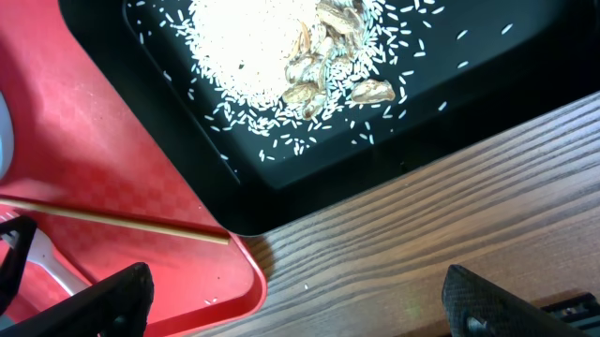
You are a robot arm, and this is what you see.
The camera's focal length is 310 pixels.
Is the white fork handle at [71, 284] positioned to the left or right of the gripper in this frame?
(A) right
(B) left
B

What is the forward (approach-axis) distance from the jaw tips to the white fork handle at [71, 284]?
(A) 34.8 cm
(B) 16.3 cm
B

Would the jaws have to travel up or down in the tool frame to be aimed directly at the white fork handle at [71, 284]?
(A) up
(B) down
B

